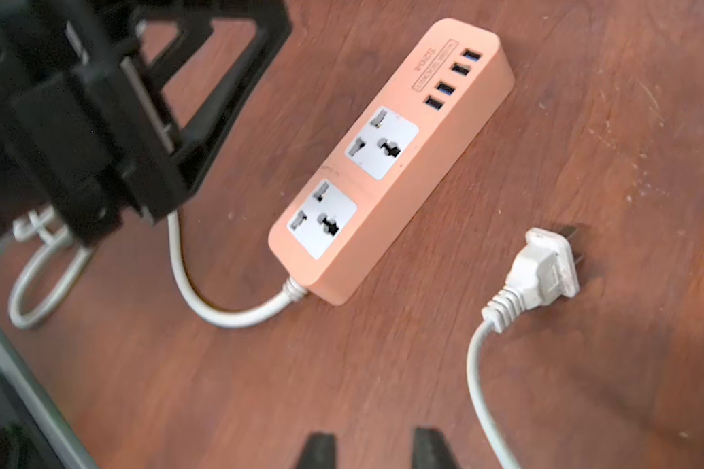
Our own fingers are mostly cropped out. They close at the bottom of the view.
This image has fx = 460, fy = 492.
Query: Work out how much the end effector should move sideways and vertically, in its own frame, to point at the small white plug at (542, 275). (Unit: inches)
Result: It's 2.6in right and 0.9in down.
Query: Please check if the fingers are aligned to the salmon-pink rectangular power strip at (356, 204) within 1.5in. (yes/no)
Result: Yes.
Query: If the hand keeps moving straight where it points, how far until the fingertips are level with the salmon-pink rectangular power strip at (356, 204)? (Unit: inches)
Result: 5.8in more.
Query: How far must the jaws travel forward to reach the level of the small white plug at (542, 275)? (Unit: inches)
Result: 3.7in.
